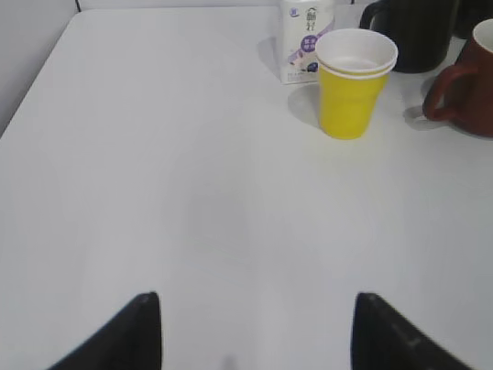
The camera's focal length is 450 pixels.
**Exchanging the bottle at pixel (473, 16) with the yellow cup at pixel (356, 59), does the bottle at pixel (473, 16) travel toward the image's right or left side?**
left

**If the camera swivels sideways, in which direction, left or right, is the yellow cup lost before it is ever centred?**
left

